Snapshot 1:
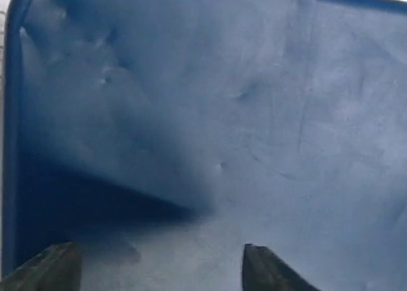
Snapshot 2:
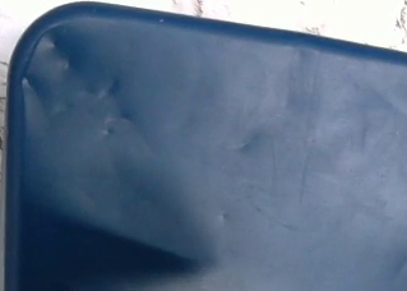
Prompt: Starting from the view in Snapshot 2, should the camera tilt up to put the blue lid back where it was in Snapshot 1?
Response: no

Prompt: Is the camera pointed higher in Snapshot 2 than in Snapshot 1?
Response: yes

